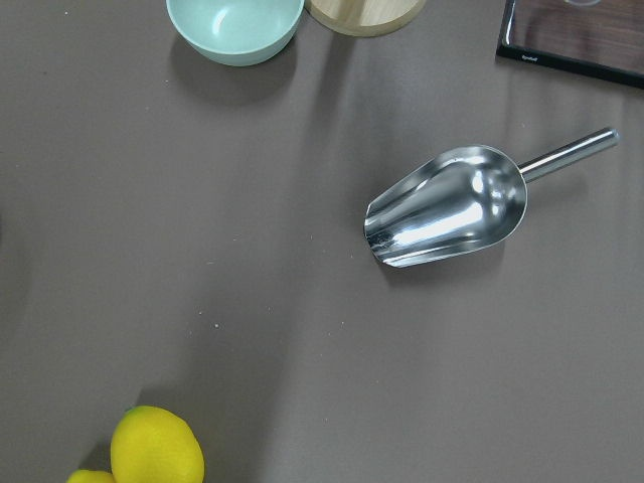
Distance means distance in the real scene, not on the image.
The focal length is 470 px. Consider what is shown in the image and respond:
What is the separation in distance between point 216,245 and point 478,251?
0.832ft

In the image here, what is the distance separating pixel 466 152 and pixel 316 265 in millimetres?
176

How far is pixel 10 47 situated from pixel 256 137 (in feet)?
0.955

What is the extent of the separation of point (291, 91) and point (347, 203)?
137 millimetres

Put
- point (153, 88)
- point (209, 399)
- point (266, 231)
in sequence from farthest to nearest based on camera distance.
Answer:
point (153, 88) > point (266, 231) > point (209, 399)

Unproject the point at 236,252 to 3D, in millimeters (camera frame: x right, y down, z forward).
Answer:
(-84, 12, 451)

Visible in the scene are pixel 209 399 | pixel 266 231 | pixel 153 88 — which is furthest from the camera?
pixel 153 88

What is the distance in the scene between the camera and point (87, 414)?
1.373ft

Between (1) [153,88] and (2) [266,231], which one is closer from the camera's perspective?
(2) [266,231]

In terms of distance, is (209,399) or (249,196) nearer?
(209,399)

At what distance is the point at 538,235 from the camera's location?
452 mm

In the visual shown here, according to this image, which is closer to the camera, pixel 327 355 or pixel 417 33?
pixel 327 355

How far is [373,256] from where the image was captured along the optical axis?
17.70 inches

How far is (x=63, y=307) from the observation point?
440 mm

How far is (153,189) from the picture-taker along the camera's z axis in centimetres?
46.6

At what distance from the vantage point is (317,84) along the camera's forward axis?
490mm

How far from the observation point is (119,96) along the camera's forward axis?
48.9cm

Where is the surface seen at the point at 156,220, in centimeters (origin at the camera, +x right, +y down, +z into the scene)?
(-16.4, -1.9, 45.8)

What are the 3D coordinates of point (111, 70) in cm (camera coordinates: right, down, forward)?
(-22.6, -18.0, 49.5)

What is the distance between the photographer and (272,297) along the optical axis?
44.1 cm

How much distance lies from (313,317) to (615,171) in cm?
33.6

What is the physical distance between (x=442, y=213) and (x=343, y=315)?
13.3 centimetres

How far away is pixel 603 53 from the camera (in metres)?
0.488
